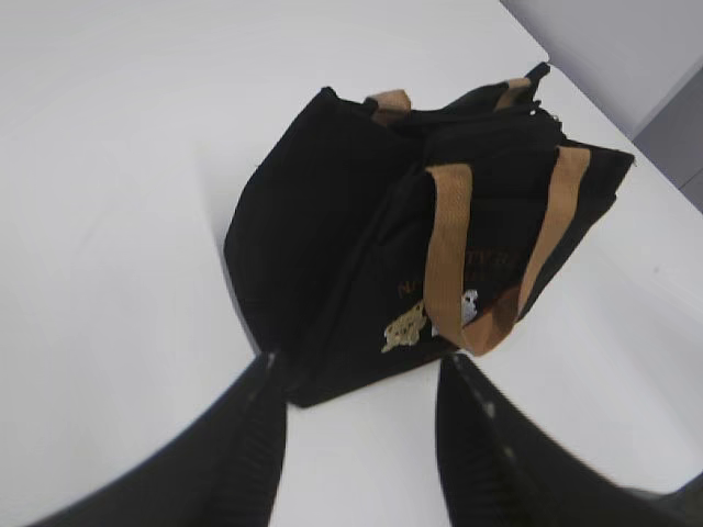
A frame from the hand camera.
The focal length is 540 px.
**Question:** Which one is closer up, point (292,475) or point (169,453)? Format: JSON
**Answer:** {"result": "point (169,453)"}

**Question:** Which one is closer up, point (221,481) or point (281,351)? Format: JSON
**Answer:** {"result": "point (221,481)"}

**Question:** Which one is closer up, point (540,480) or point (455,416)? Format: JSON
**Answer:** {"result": "point (540,480)"}

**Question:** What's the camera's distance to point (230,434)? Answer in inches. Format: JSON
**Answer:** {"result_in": 3.3}

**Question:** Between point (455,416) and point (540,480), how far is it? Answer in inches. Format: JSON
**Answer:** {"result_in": 1.2}

